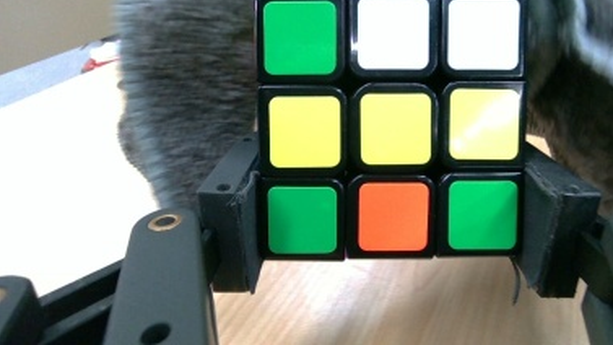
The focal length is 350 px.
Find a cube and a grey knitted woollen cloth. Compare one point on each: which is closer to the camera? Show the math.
Cube: pixel (394, 17), depth ≈ 8.0 cm
Grey knitted woollen cloth: pixel (582, 15), depth ≈ 11.8 cm
Depths: 8.0 < 11.8
Answer: cube
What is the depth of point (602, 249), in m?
0.068
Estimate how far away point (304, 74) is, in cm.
8.3
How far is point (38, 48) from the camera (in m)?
1.243
